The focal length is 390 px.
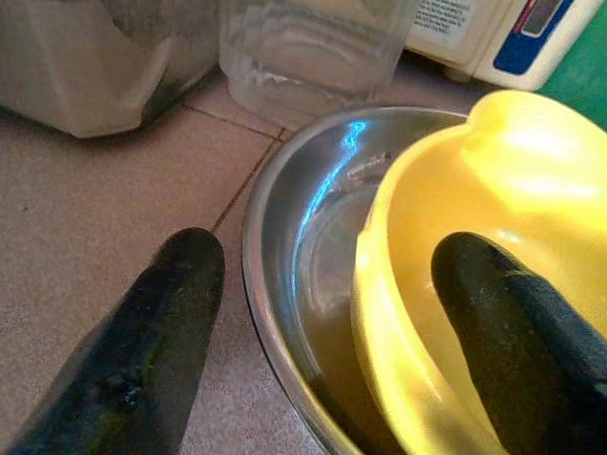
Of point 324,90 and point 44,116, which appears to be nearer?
point 44,116

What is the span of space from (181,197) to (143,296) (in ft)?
0.29

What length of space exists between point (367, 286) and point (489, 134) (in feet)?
0.28

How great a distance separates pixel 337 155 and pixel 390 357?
3.77 inches

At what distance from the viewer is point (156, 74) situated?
0.14 meters

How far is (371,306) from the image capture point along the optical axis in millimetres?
78

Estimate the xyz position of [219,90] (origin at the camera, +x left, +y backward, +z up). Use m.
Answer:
(0.043, -0.195, 0.070)

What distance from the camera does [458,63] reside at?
0.21 metres

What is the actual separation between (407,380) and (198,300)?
43 millimetres

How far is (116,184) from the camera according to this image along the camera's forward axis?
0.15 metres

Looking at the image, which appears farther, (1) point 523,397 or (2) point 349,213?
(2) point 349,213

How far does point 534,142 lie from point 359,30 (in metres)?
0.09

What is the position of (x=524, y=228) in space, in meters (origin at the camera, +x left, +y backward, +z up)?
(-0.085, -0.145, 0.000)

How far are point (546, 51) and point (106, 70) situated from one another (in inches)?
8.16

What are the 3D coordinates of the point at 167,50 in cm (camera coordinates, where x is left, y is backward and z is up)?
(5.0, -14.1, 6.6)

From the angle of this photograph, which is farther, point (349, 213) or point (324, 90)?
point (324, 90)

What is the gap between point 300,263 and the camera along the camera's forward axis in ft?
0.42

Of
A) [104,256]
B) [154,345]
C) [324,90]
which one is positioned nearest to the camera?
[154,345]

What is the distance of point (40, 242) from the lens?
12.8 cm

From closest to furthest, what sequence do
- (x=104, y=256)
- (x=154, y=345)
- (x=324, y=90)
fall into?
(x=154, y=345) → (x=104, y=256) → (x=324, y=90)

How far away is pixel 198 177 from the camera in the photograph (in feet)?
0.53

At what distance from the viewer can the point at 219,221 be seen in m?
0.15

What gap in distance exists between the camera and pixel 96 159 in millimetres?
155
